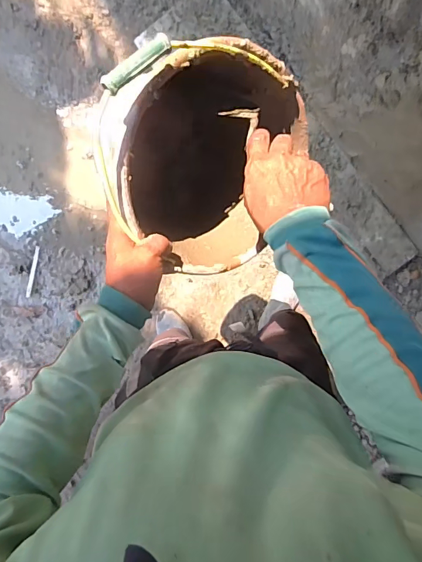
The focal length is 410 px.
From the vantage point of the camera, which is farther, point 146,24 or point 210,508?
point 146,24

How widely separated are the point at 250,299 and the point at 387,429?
1.111 m

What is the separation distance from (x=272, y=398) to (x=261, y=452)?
84mm

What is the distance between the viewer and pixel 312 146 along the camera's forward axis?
4.609 ft

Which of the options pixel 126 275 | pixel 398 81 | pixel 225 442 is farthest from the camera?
pixel 398 81

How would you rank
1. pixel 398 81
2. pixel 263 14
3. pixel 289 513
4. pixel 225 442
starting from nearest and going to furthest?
pixel 289 513, pixel 225 442, pixel 398 81, pixel 263 14

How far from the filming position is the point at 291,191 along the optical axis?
43.7cm

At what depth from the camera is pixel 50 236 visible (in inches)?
57.25

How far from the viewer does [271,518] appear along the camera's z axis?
26.0 centimetres

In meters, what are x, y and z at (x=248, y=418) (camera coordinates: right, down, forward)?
(0.034, 0.125, 0.370)

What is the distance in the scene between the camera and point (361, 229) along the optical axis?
4.623 feet

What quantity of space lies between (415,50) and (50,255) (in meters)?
1.240

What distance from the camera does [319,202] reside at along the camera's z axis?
1.450ft

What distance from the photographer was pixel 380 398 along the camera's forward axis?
0.365 m

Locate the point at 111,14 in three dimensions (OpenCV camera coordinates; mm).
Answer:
(-339, -912, 1392)

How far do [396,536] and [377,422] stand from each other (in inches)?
5.46

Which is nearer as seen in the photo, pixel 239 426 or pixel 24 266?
pixel 239 426

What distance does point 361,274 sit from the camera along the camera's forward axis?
0.405m

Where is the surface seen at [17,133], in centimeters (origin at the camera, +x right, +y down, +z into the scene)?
(-68.7, -52.5, 144.5)

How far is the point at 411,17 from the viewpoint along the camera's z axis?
0.837m

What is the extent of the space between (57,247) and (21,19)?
0.791 m

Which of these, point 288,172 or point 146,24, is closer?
point 288,172

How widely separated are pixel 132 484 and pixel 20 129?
147.4 centimetres
